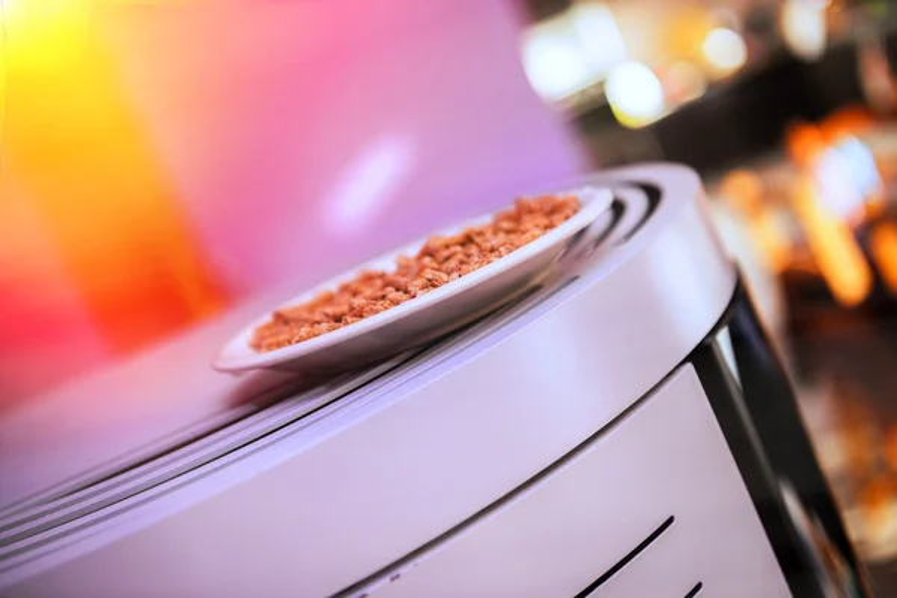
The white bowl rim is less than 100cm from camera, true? Yes.
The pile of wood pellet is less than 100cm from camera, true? Yes.
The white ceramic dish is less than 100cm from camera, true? Yes.
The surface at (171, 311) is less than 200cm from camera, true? Yes.
